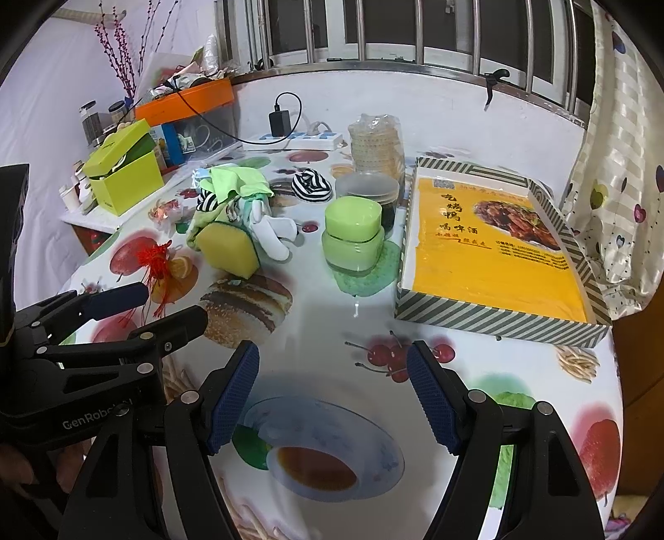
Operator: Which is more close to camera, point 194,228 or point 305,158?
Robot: point 194,228
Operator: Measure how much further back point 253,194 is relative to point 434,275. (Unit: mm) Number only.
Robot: 38
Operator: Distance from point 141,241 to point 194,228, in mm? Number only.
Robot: 129
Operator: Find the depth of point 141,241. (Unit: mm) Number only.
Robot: 312
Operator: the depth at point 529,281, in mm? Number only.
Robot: 215
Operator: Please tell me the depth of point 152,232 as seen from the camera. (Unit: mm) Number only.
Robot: 327
